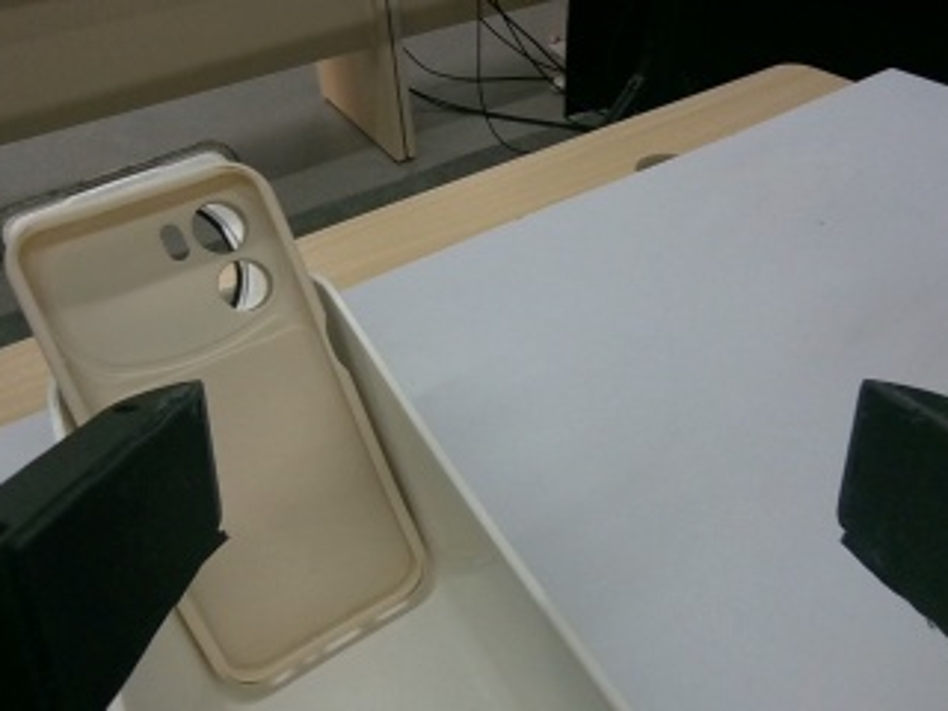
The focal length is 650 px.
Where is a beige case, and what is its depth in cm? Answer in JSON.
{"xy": [164, 288], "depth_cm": 21.3}
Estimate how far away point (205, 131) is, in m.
2.043
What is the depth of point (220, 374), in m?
0.220
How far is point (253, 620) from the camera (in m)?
0.227
